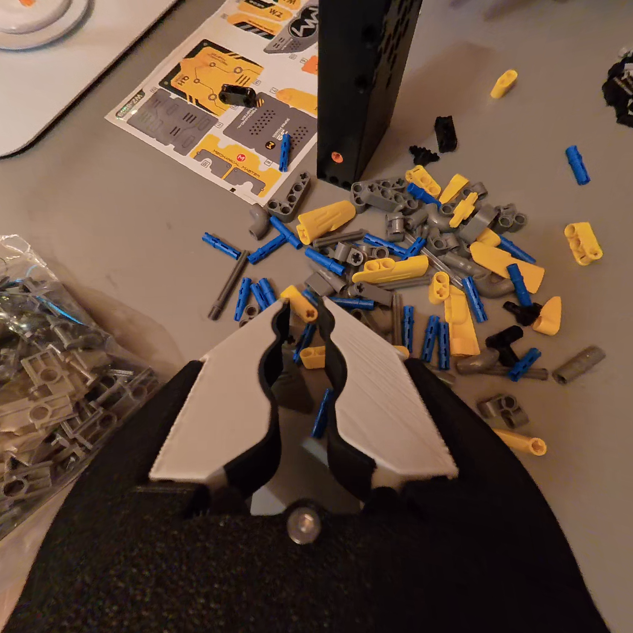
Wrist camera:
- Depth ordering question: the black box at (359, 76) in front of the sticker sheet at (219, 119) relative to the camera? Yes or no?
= Yes.
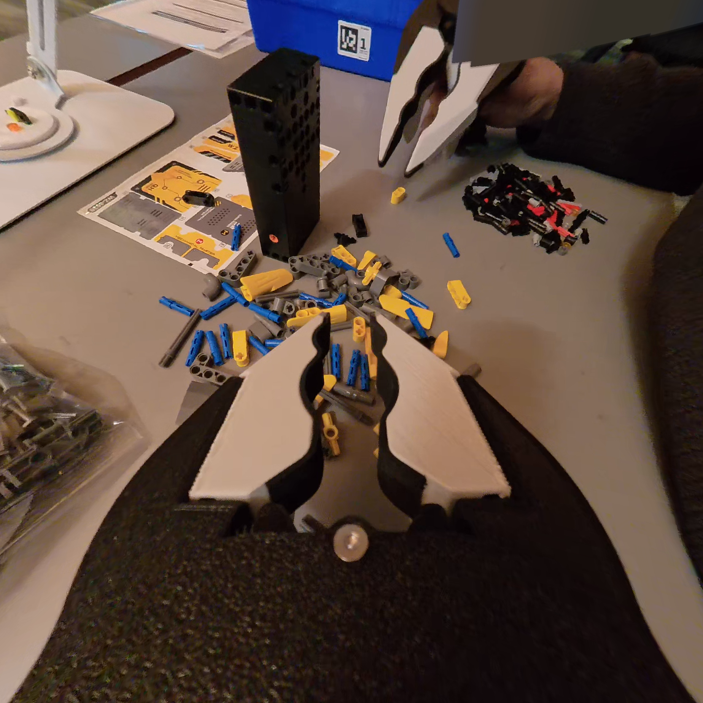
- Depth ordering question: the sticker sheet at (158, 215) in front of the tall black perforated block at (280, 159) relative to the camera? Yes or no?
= No.
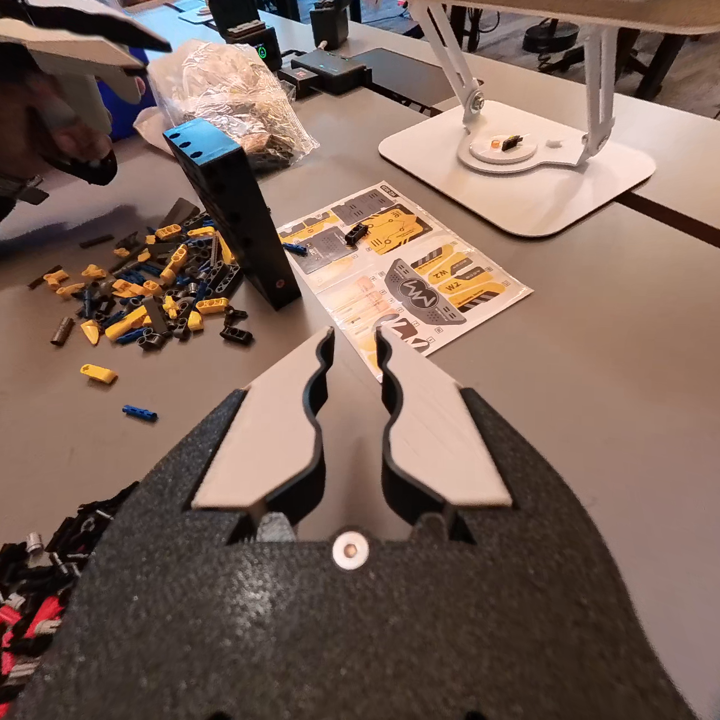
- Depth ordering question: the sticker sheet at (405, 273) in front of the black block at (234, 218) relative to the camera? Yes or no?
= No.
